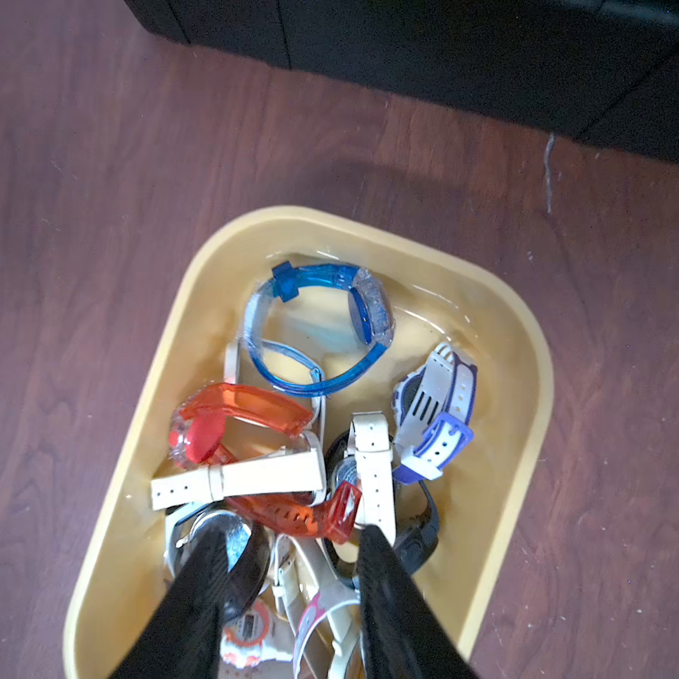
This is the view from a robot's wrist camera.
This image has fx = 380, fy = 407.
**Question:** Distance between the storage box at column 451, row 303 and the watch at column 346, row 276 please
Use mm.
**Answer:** About 56 mm apart.

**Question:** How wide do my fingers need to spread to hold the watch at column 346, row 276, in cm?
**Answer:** Approximately 7.7 cm.

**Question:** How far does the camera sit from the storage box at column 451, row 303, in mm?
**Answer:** Around 196 mm.

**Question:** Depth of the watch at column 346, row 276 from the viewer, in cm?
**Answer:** Close to 20.6 cm.

